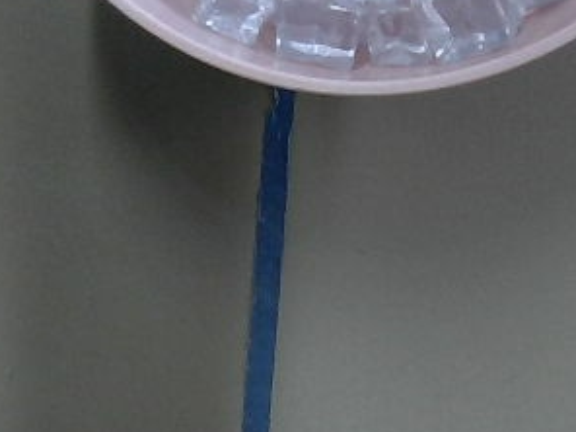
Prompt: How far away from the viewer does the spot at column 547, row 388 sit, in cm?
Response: 32.3 centimeters.

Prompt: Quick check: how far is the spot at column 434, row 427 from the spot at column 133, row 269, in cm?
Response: 12.8 centimeters.

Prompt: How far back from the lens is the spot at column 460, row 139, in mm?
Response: 325 millimeters.

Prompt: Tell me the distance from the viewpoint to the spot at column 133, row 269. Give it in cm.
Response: 34.2 centimeters.

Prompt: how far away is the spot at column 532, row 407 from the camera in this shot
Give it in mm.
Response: 324 millimeters.

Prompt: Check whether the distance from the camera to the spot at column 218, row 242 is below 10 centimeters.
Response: No.

